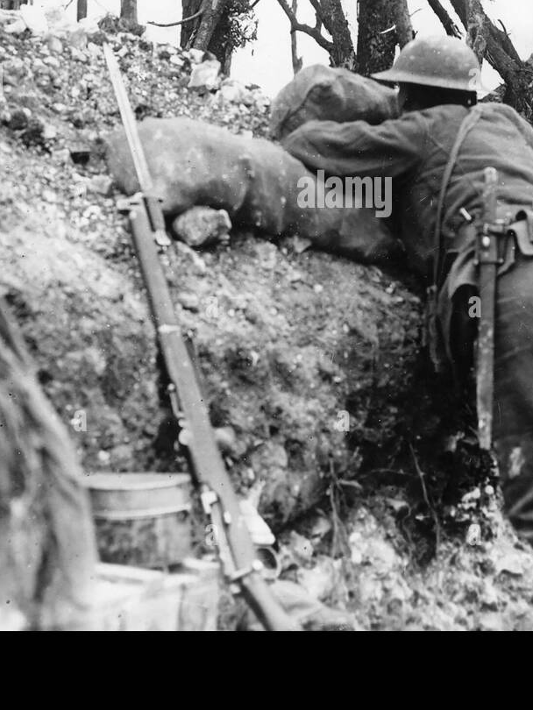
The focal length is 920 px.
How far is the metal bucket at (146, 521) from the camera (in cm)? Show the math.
Opposite edges: (93, 521), (192, 521)
Real size: about 29.1 cm
Size in pixels = 192 - 93 = 99 px
Distance = focal length * real size / size in pixels = 920 * 29.1 / 99 = 270.4 cm
